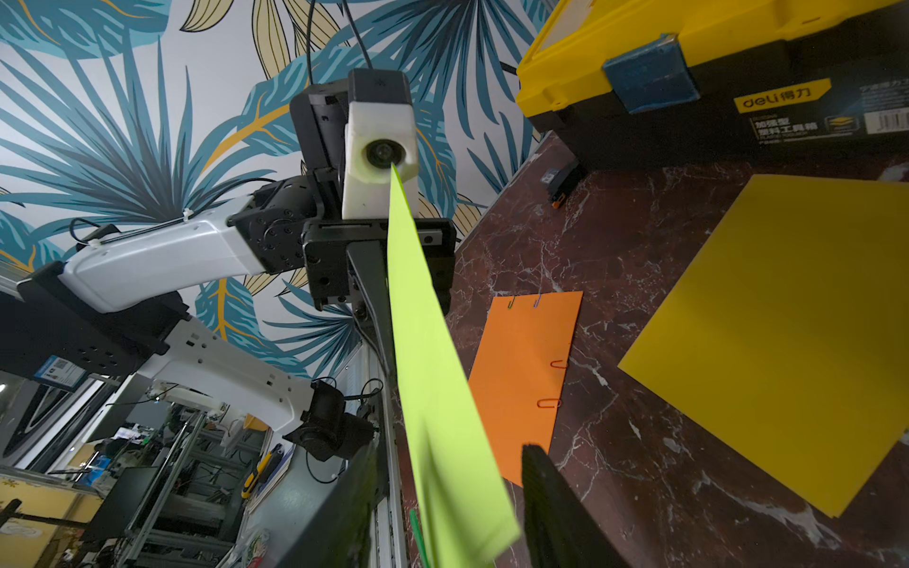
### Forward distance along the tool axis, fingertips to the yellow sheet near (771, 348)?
12.6 centimeters

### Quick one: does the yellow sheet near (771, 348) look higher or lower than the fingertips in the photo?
higher

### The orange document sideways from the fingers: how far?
right 9.9 centimeters

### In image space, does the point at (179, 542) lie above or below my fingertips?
below

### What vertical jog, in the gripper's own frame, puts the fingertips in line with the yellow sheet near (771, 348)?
down 5.7 centimeters

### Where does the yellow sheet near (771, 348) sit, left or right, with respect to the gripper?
right

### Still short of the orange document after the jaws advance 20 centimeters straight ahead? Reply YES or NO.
YES

